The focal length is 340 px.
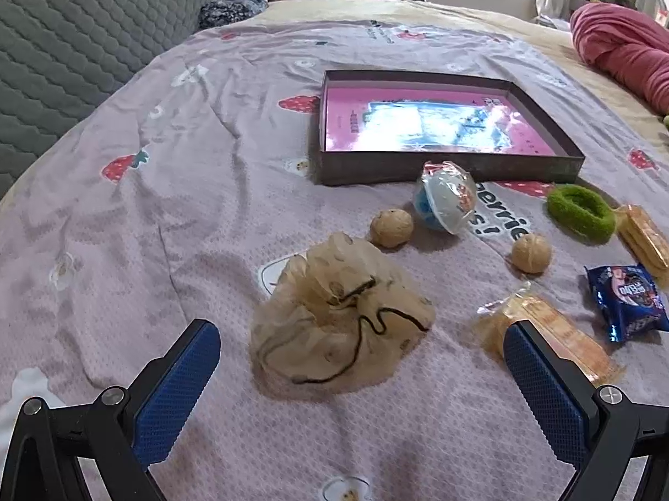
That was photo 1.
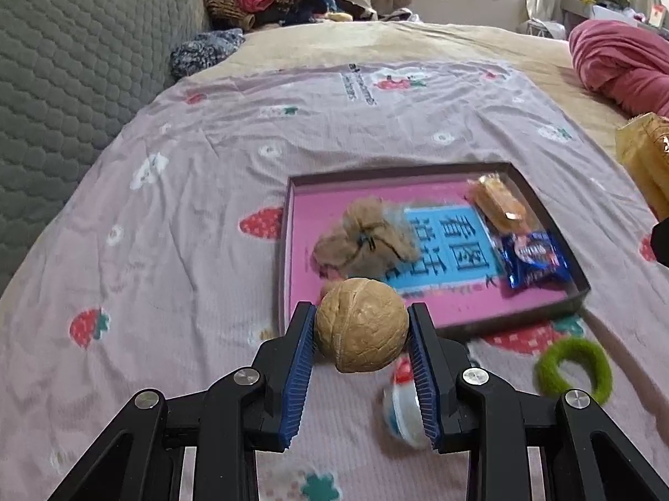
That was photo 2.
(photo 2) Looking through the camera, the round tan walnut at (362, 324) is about 10 cm away.
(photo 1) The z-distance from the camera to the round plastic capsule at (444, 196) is 25 cm.
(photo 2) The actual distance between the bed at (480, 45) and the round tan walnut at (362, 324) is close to 127 cm.
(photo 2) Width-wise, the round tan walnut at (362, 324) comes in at 3 cm.
